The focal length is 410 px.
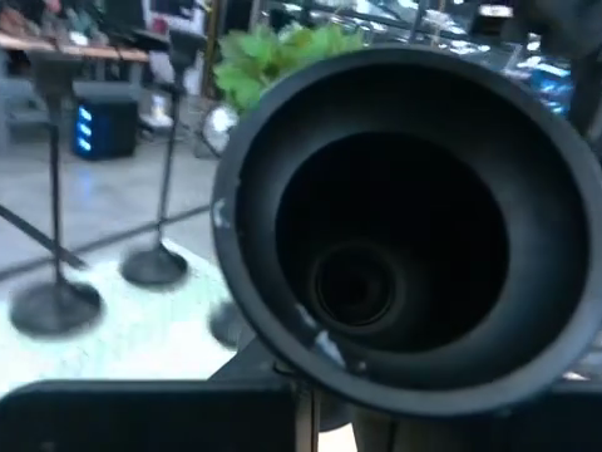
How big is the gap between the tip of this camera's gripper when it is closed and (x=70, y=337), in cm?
30.5

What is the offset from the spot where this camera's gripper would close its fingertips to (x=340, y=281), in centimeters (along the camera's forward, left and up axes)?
(-0.5, -0.2, 0.6)

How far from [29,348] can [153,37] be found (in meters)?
4.596

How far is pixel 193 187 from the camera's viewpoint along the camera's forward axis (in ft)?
11.770

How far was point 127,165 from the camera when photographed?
12.216ft

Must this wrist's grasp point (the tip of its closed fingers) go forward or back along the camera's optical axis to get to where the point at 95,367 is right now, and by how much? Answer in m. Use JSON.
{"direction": "forward", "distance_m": 0.202}

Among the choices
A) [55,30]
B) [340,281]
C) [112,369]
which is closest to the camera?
[340,281]

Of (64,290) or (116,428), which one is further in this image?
(64,290)

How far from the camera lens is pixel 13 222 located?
2.428 m

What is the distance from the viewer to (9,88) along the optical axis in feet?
10.747

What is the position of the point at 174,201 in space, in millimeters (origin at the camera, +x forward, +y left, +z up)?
(3246, 1014, 196)

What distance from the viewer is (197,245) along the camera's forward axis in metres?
2.674

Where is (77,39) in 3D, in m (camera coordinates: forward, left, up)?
(3.645, 2.044, 1.700)

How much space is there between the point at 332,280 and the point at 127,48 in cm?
459.0

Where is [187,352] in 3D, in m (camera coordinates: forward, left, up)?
(0.348, 0.098, -0.109)

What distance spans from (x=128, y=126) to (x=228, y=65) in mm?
3636

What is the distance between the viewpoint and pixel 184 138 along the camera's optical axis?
15.483 feet

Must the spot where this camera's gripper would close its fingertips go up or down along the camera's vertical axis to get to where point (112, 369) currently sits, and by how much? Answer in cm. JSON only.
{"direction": "down", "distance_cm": 9.3}

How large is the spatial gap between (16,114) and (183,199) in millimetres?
1667

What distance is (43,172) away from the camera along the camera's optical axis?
3.161m

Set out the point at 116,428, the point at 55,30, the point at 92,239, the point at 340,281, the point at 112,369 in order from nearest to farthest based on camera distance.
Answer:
the point at 116,428 < the point at 340,281 < the point at 112,369 < the point at 92,239 < the point at 55,30

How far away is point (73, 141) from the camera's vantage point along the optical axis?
354.5cm

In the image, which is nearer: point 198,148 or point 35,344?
point 35,344

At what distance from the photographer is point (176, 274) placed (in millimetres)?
427

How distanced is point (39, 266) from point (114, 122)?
6.208 feet

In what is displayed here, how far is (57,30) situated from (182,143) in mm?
1567

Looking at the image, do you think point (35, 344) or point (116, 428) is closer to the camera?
point (116, 428)
